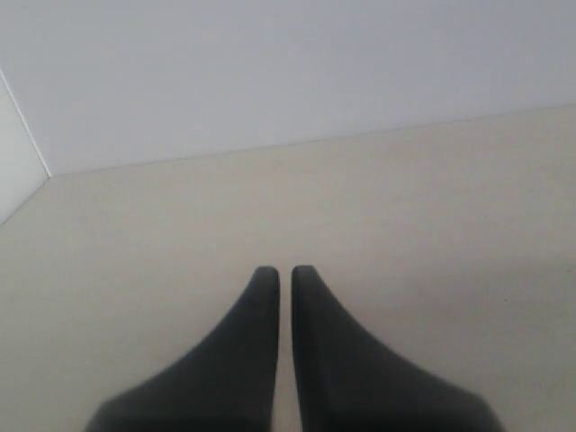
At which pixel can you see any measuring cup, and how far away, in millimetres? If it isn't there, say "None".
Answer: None
Let me know the depth of the surface at (143, 175). No need to be exact.
Answer: 689 mm.
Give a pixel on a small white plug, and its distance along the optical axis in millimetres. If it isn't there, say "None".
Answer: None
Is the surface at (267, 251) more in the foreground than the surface at (499, 296)? Return a boolean.
Answer: False
Find a pale wall and give the pixel. If it isn't there, say "None".
Answer: (271, 73)
